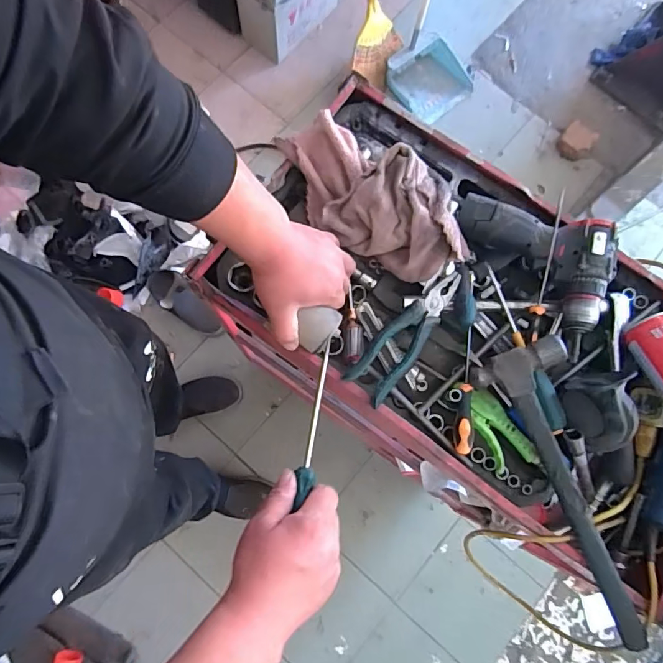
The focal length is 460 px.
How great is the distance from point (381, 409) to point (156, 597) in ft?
3.592

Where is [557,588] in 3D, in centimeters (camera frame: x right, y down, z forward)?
(62.8, 71.5, 128.8)

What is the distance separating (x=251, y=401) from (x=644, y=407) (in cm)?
99.2

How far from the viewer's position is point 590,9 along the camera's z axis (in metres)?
1.747

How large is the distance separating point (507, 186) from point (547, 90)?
126.1cm

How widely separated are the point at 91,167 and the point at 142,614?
52.22 inches

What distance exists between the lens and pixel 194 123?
34.9 cm

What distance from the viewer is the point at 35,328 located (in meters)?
0.281

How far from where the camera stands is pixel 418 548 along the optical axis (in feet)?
4.246

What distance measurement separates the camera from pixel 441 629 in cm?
124.7

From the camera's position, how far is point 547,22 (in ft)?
5.697

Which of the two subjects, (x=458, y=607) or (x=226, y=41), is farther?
(x=226, y=41)

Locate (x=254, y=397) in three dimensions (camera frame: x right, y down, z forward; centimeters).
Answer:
(-23.0, 19.7, 135.6)

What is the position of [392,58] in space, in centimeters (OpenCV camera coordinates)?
(20.0, -89.4, 154.6)

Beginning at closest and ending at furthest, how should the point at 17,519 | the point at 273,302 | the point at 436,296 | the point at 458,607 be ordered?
the point at 17,519
the point at 273,302
the point at 436,296
the point at 458,607

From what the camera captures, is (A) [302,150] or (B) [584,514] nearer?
(B) [584,514]

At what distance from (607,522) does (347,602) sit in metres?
0.912

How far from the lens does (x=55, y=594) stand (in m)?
0.298

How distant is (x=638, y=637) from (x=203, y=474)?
90.6 cm

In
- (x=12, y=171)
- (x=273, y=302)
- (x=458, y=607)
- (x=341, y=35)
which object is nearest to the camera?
(x=273, y=302)

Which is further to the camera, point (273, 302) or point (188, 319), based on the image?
point (188, 319)

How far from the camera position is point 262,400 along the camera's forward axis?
1.354 metres

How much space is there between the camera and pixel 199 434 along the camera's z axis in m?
1.320
